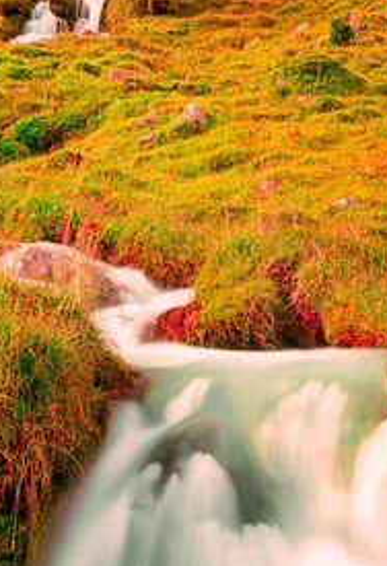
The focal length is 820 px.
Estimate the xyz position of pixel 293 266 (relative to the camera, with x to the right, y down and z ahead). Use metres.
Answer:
(1.14, -0.18, 9.34)

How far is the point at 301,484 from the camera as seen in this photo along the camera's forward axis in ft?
20.0

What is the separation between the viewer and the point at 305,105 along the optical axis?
19.1 m

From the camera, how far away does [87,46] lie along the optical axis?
28.4 metres

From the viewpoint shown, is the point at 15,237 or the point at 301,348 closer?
the point at 301,348

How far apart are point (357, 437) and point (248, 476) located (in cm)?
92

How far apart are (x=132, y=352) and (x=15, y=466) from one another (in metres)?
3.01

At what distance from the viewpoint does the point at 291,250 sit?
31.6ft

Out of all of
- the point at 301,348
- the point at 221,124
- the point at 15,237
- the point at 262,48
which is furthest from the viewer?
the point at 262,48

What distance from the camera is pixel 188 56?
27.1m

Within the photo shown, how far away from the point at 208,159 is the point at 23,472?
447 inches

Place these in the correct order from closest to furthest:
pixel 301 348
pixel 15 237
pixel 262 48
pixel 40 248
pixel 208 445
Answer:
pixel 208 445, pixel 301 348, pixel 40 248, pixel 15 237, pixel 262 48

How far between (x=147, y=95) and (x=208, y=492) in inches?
653

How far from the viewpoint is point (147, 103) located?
20645mm

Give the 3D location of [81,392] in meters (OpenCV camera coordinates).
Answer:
(-0.86, 0.84, 6.32)

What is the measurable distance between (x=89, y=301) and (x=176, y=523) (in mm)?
2714

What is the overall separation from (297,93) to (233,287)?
12.1m

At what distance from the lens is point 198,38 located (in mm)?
29874

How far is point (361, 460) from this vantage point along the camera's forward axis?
6115 mm

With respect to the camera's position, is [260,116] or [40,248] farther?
[260,116]

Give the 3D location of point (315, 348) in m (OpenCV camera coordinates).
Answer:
(1.24, 0.67, 8.25)

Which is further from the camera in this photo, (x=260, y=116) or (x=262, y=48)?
(x=262, y=48)

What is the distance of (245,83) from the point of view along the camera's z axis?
22.0 metres
